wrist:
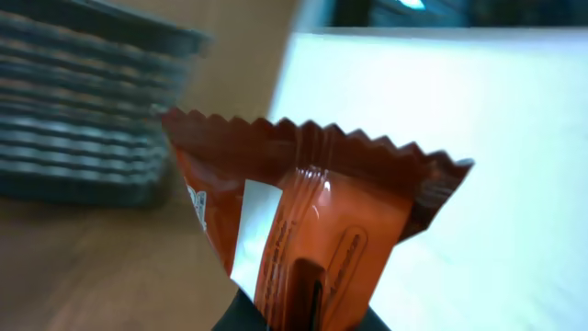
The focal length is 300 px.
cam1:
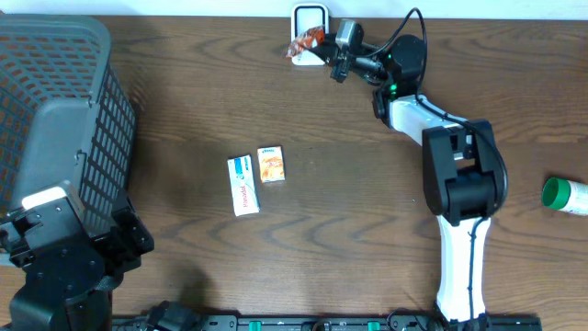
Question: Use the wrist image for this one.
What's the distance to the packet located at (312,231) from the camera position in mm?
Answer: 68

